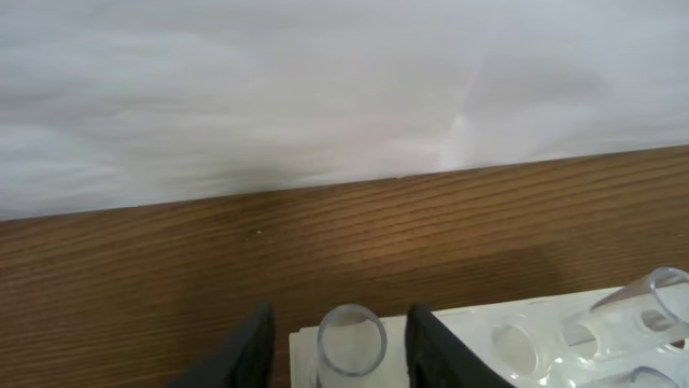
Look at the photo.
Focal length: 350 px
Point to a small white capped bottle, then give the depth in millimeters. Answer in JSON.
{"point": null, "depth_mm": null}

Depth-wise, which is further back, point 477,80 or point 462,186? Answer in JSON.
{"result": "point 462,186"}

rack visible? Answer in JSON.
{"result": true}

